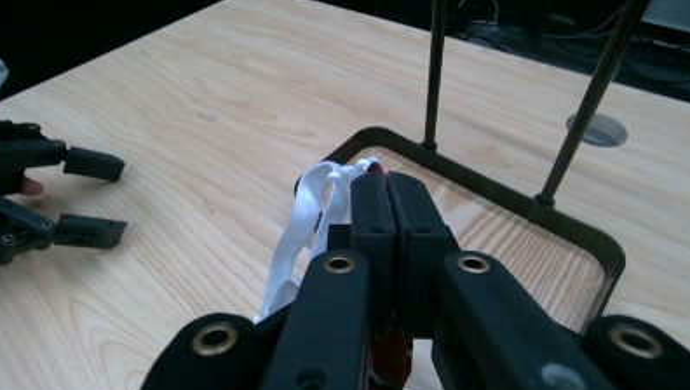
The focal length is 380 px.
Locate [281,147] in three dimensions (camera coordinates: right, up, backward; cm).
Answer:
(-5.8, 4.4, -34.7)

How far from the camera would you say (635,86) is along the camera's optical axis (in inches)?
56.19

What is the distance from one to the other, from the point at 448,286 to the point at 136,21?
119.0 cm

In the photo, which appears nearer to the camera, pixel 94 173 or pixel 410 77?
pixel 94 173

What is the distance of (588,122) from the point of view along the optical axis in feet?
0.62

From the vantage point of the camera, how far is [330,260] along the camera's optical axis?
73 mm

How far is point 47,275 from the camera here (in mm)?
274

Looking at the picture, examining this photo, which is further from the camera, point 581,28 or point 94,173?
point 581,28

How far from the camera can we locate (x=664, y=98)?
0.35 metres

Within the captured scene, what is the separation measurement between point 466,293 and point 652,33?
83.50 inches

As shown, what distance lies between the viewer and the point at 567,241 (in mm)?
246

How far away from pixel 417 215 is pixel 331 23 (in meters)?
0.48

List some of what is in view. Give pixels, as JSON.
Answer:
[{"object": "round grey grommet", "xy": [596, 129]}, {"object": "white straps", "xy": [302, 225]}]

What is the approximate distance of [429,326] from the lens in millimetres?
81

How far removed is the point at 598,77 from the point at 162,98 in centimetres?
40.5

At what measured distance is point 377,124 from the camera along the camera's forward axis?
14.07 inches

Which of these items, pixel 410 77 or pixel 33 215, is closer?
pixel 33 215

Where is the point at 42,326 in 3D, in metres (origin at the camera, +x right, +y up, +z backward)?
(-0.195, -0.085, -0.248)
